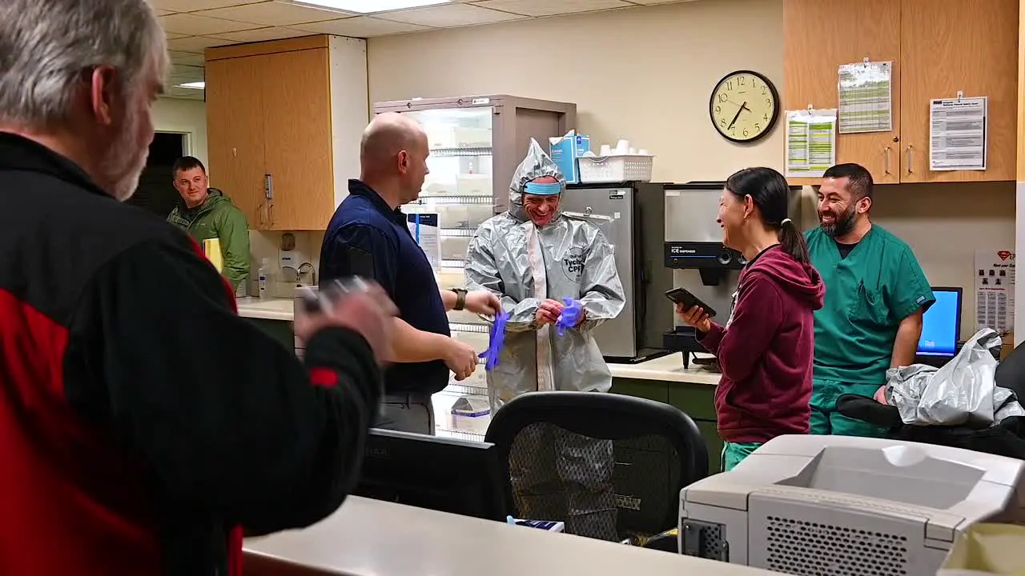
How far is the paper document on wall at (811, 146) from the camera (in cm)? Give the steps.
Endpoints: (810, 106), (810, 177)
Actual size ≈ 29.9 cm
Apparent size = 177 - 106 = 71 px
Focal length ≈ 1000 px
Depth = focal length * actual size / apparent size = 1000 * 29.9 / 71 = 421.1 cm
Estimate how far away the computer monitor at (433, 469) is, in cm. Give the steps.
Endpoints: (363, 459), (509, 485)
Actual size ≈ 23.3 cm
Apparent size = sqrt((509 - 363)^2 + (485 - 459)^2) = 148 px
Depth = focal length * actual size / apparent size = 1000 * 23.3 / 148 = 157.4 cm
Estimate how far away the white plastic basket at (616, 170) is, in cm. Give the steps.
Endpoints: (579, 168), (652, 168)
Actual size ≈ 34.7 cm
Apparent size = 652 - 579 = 73 px
Depth = focal length * actual size / apparent size = 1000 * 34.7 / 73 = 475.3 cm
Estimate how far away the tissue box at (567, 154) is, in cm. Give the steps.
Endpoints: (570, 130), (570, 183)
Actual size ≈ 26.5 cm
Apparent size = 183 - 130 = 53 px
Depth = focal length * actual size / apparent size = 1000 * 26.5 / 53 = 500.0 cm
